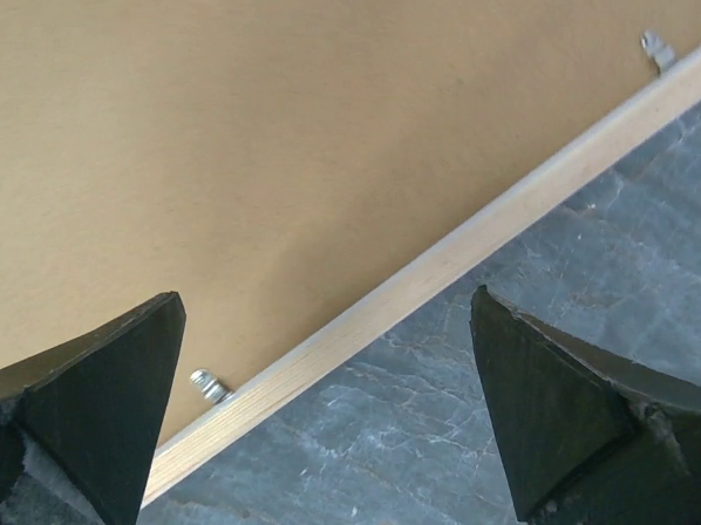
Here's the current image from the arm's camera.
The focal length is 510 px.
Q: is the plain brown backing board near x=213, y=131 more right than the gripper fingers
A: No.
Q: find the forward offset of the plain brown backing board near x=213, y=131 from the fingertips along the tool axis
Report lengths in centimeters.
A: Around 8.1 cm.
